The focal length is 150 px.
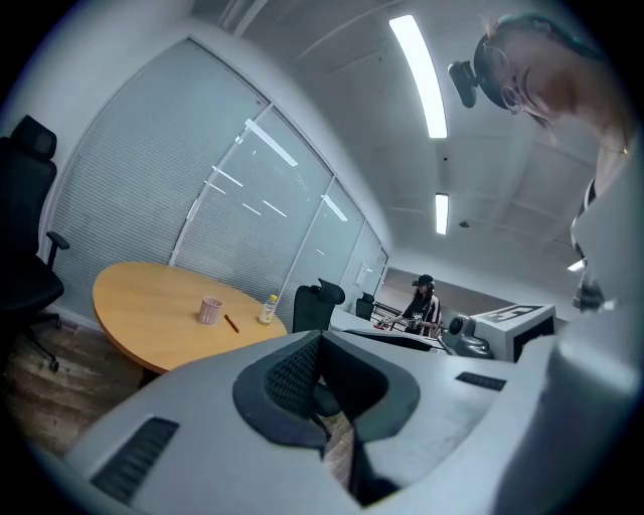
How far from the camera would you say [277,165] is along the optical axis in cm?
127.6

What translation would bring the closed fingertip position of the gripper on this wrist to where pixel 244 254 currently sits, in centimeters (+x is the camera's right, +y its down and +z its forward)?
(-69.7, -8.2, 117.0)

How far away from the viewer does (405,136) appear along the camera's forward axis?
5.719 ft

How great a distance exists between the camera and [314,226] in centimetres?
179.5

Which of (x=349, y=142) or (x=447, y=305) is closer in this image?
(x=349, y=142)

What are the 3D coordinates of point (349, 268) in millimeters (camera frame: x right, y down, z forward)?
(500, 172, 2602)

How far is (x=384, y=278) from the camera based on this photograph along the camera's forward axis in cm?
423.0

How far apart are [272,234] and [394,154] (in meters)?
2.454

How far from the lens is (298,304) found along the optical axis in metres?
0.974

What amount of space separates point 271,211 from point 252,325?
103.6 cm

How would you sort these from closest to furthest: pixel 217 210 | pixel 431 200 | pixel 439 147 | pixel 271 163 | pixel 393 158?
pixel 217 210 < pixel 271 163 < pixel 439 147 < pixel 393 158 < pixel 431 200

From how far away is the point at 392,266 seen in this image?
152.28 inches

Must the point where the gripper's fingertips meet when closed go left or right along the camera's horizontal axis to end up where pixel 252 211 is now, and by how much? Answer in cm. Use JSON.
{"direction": "left", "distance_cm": 61.1}

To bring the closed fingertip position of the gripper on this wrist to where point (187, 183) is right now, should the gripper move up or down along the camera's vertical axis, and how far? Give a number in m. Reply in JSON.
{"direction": "up", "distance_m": 0.587}

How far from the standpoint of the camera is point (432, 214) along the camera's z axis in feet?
9.726

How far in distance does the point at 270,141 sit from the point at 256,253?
1.063 m

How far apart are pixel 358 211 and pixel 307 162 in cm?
121.0

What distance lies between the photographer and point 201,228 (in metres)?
0.979

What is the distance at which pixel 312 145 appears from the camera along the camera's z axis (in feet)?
4.715

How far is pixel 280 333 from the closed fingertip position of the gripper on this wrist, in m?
0.781

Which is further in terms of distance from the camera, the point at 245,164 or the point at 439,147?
the point at 439,147

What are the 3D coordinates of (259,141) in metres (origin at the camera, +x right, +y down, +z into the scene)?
(-0.540, -1.027, 1.086)

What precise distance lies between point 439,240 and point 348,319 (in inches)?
134.41

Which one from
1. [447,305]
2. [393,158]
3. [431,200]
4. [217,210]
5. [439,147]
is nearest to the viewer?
[217,210]

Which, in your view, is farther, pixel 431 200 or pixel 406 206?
pixel 406 206

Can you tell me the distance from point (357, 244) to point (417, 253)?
7.048 feet

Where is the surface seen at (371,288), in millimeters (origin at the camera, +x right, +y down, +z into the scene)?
(1255, 741, 3600)
